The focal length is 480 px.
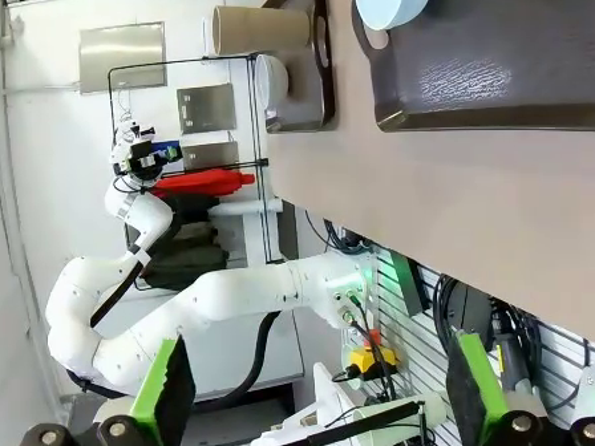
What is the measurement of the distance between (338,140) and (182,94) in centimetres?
355.9

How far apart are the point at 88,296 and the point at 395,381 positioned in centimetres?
73.1

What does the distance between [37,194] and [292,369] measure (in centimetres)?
297.7

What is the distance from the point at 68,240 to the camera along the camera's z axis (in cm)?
391.4

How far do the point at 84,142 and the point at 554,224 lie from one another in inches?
161.31

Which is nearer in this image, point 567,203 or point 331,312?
point 567,203

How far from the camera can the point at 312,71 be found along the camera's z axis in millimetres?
803

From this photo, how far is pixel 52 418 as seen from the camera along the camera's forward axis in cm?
378.1

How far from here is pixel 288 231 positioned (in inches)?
173.53

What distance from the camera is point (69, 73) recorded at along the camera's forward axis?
370.7 cm

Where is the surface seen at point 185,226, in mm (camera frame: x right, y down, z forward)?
(-942, 29, 3971)

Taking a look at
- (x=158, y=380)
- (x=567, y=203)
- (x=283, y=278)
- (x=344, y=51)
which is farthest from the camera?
(x=283, y=278)

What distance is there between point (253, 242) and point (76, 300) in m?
3.37

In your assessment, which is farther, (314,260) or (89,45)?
(89,45)

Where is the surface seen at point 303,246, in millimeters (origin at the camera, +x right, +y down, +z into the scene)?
(51, 200, 4139)

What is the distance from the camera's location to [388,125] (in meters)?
0.54

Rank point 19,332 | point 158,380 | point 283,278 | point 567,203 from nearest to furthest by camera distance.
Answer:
point 158,380
point 567,203
point 283,278
point 19,332

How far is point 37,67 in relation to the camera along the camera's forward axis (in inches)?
142.47

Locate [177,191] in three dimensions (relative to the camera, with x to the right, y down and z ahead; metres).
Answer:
(-1.006, -0.259, 3.942)

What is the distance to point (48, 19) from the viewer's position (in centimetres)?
358.5

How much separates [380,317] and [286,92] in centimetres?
52.0

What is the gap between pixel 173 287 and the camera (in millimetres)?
4115
